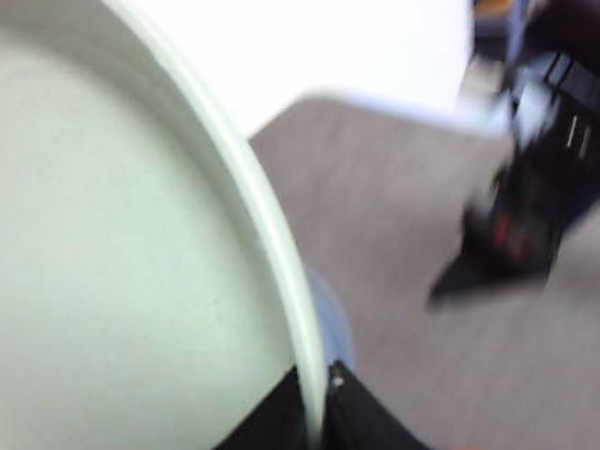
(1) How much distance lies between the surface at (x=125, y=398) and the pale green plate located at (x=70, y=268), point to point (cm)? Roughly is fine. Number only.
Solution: 4
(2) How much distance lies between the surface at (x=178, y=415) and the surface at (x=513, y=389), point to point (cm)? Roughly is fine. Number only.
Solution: 60
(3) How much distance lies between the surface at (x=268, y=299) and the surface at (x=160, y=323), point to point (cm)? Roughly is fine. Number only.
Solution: 3
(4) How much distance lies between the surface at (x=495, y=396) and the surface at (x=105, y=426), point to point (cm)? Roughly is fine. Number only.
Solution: 59
